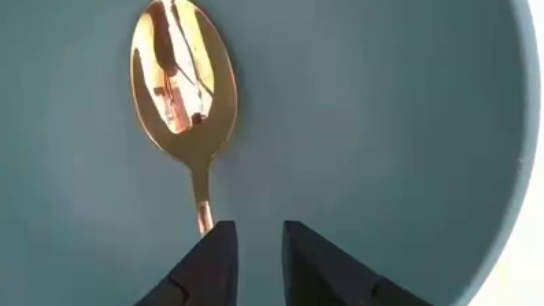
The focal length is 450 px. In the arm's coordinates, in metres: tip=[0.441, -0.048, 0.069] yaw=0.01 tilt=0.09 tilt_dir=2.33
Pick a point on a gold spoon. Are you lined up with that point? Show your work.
Gold spoon: pixel (182, 77)
Going straight down, the gripper lands at: (263, 168)
Error right in the picture ≈ -0.029 m
Error up in the picture ≈ 0.032 m
Picture right, in the arm's axes = (cos(yaw), sin(yaw)) = (cos(0.01), sin(0.01)) = (1.000, 0.010)
Picture up, in the arm's axes = (-sin(yaw), cos(yaw)) = (-0.010, 1.000)
Move = error right · picture right + error up · picture up = -0.029 · (1.000, 0.010) + 0.032 · (-0.010, 1.000) = (-0.029, 0.032) m
New position = tip + move = (0.441, -0.048) + (-0.029, 0.032) = (0.412, -0.016) m
Length of the move = √((-0.029)² + 0.032²) = 0.043 m
Lined up (within 0.02 m)? 0.043 ≥ 0.02, so no
